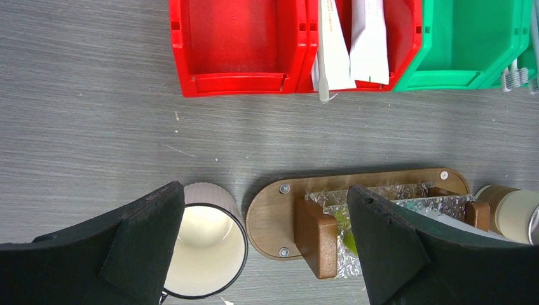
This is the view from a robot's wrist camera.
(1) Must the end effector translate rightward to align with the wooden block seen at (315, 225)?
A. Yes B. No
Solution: A
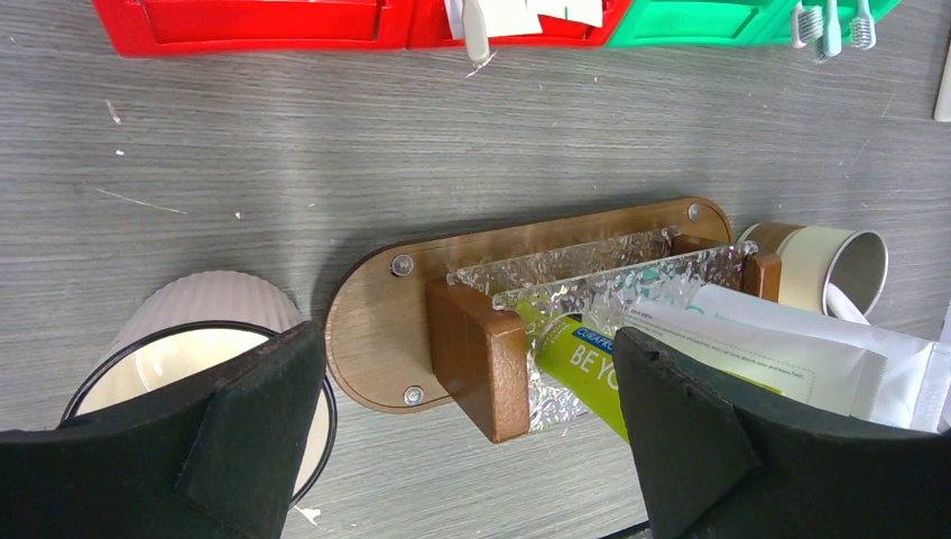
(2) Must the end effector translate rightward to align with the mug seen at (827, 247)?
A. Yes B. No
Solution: A
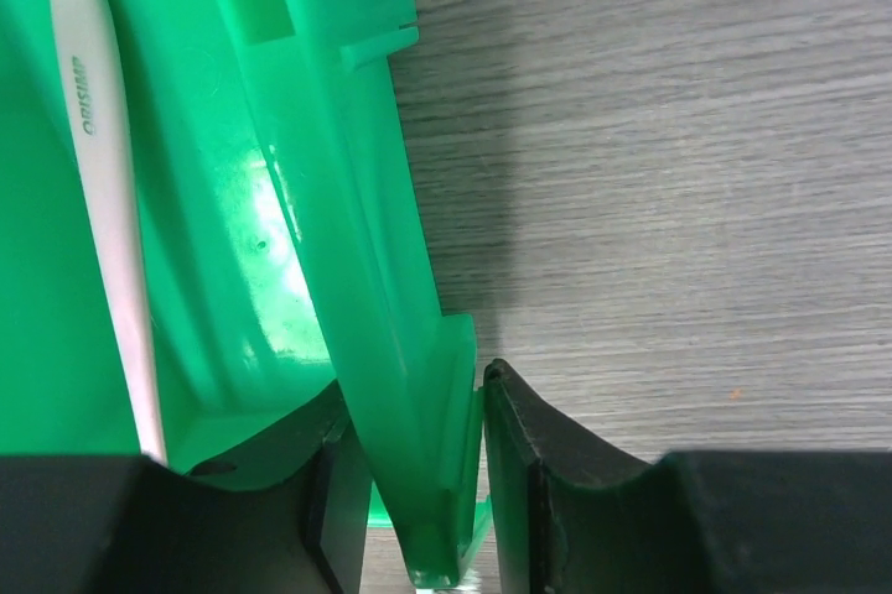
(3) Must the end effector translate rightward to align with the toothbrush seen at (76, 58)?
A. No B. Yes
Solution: A
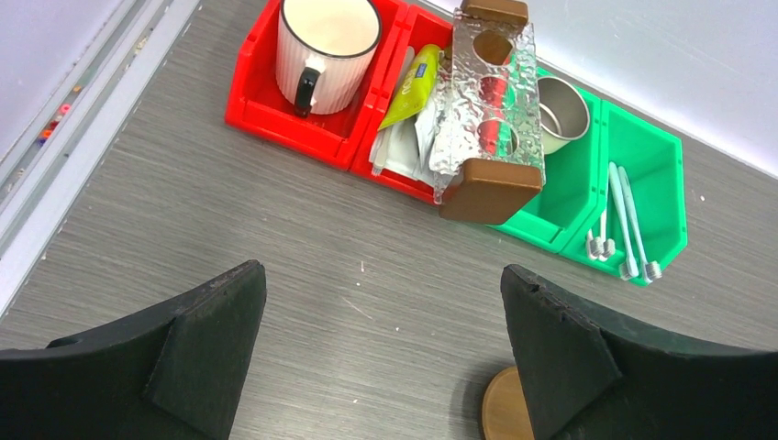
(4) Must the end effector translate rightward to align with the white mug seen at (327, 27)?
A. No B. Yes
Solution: A
